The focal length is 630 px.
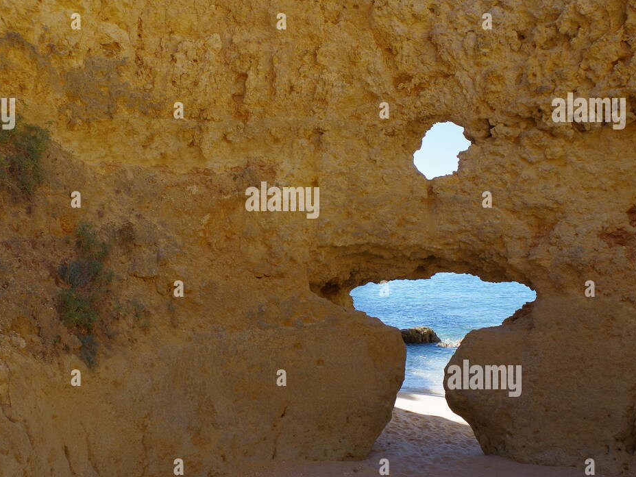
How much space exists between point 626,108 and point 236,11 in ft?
16.9

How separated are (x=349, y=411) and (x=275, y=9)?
5467 millimetres

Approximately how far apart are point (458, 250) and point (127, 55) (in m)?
5.14

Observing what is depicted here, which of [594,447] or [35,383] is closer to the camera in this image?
[35,383]

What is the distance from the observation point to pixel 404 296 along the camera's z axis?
49227 millimetres

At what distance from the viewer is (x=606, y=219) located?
799 cm

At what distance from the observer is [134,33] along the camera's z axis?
828 centimetres

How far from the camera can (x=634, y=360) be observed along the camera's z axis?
759cm

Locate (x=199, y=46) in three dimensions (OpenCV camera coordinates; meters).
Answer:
(-1.61, -2.60, 8.36)

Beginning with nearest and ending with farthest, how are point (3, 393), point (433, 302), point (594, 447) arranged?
point (3, 393)
point (594, 447)
point (433, 302)

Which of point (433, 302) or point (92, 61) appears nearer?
point (92, 61)

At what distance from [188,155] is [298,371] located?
317 cm

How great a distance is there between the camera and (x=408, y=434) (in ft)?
34.7

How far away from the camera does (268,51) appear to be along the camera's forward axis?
8.48 m

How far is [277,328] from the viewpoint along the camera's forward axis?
7.94m

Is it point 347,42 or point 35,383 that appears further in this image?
point 347,42

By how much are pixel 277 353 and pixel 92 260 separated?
253 centimetres

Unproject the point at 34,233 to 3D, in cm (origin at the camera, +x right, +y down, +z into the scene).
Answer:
(-321, -6, 691)

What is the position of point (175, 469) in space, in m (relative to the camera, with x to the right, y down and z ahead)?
(-1.54, 2.50, 6.70)

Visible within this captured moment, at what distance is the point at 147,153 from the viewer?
809cm

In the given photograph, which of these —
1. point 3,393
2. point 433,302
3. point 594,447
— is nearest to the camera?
point 3,393

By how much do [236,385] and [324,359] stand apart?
4.02 feet

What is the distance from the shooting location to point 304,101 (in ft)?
27.9
